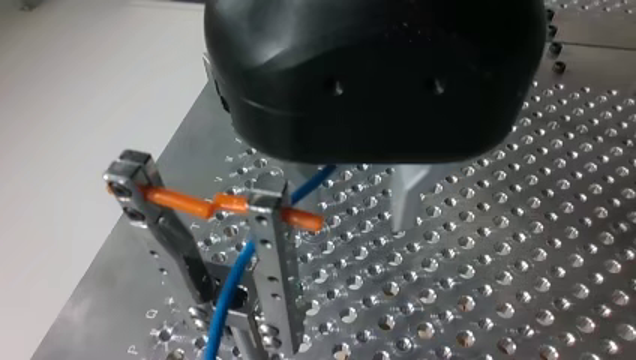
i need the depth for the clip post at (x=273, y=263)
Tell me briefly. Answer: 9.0 cm.
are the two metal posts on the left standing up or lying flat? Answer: they're standing up.
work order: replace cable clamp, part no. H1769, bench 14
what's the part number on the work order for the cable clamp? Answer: part no. H1769
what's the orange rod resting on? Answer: the two metal posts
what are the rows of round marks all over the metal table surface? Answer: holes
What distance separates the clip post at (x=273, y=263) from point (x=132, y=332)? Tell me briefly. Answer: Roughly 18.3 cm in a straight line.
